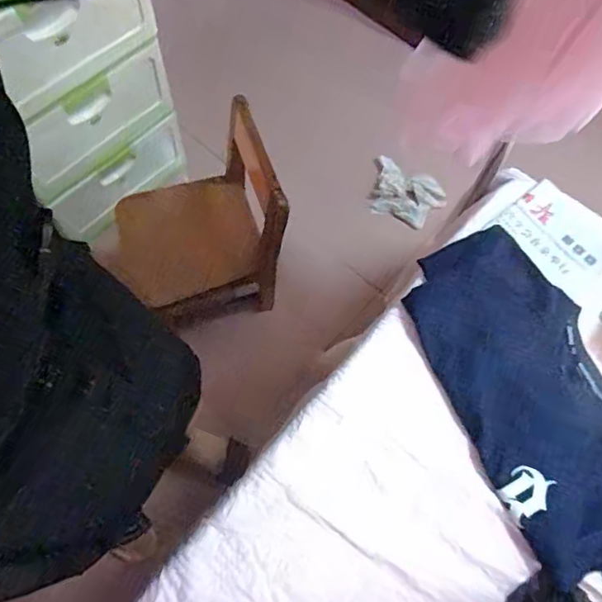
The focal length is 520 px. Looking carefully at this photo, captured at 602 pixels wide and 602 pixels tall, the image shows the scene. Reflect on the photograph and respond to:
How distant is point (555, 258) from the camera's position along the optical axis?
0.78 m

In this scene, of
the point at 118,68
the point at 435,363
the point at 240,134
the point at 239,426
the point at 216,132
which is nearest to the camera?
the point at 435,363

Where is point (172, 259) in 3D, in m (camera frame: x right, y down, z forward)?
(-0.275, -0.090, 1.117)

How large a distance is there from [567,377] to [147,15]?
962 millimetres

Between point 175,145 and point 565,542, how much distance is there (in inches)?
45.86

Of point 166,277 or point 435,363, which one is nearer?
point 435,363

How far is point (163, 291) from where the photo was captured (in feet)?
3.65

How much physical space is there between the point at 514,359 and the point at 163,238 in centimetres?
74.4

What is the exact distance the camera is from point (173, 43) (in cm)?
126.9

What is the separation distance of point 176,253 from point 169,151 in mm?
356

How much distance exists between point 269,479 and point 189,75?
3.496ft

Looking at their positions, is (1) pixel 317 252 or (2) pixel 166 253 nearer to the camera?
(2) pixel 166 253

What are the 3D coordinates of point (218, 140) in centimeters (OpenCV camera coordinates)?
(-23.2, -45.1, 143.7)

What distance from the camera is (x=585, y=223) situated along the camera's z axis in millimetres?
791

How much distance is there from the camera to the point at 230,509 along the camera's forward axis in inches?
25.56

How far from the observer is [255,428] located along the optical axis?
1216 mm

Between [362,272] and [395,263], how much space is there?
93 mm

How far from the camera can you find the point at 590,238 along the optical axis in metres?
0.78

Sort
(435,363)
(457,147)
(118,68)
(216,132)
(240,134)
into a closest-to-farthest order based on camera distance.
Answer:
(435,363) → (457,147) → (240,134) → (118,68) → (216,132)

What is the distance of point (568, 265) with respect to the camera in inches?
30.46

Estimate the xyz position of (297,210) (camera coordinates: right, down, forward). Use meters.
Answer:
(-0.009, -0.253, 1.429)

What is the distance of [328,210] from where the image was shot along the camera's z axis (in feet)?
4.66

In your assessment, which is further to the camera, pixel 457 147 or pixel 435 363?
pixel 457 147
